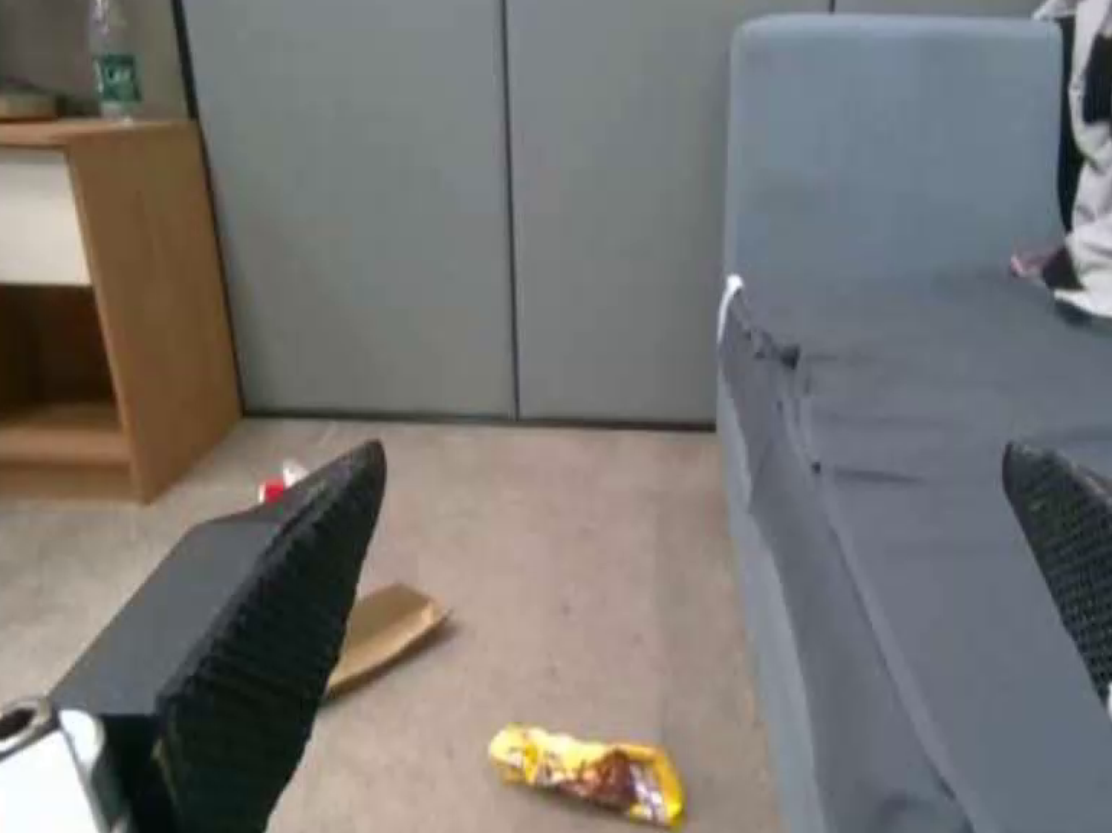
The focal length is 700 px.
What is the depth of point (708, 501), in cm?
123.0
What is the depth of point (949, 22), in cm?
109.6
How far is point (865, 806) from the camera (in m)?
0.324
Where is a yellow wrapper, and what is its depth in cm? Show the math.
Location: (587, 774)
Opposite edges: (489, 751), (683, 793)
Size in pixels = √((683 - 489)² + (793 - 751)²) = 198 px
Actual size ≈ 20.3 cm
Distance from the camera = focal length × actual size / size in pixels = 700 × 20.3 / 198 = 71.8 cm
